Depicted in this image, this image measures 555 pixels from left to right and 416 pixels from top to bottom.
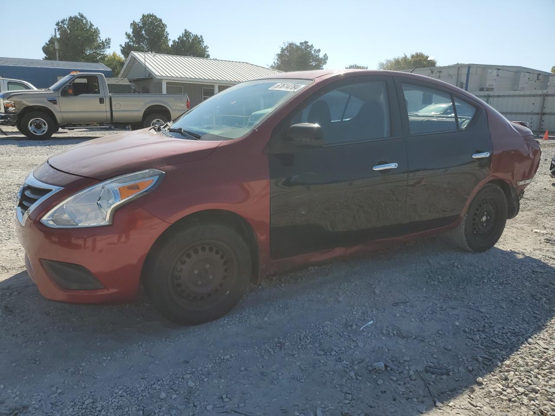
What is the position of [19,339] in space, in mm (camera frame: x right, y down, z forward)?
(-1667, 850, 2826)

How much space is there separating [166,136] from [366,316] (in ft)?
6.88

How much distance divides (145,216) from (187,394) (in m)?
1.05

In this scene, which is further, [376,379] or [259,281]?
[259,281]

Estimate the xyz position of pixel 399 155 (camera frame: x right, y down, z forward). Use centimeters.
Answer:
(103, -44, 368)

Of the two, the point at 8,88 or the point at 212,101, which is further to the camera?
the point at 8,88

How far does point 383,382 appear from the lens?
2514 millimetres

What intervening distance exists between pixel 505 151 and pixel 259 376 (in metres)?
3.35

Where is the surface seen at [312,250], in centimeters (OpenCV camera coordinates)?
(27, 33, 341)

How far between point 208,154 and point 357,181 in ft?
3.97

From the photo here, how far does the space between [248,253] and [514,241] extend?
347 cm

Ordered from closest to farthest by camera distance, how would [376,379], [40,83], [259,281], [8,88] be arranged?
1. [376,379]
2. [259,281]
3. [8,88]
4. [40,83]

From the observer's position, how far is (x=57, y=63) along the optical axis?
34.1 meters

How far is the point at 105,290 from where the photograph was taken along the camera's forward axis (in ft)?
8.89

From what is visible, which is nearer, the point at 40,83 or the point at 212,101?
the point at 212,101

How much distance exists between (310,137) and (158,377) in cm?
182

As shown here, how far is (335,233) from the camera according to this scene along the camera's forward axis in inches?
136

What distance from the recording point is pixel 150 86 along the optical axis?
32.3 meters

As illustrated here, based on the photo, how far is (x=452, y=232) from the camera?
14.8 ft

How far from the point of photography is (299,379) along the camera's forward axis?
2.53m

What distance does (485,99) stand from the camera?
2655 cm

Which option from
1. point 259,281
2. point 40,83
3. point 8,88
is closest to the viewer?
point 259,281

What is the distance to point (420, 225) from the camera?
3.98 m
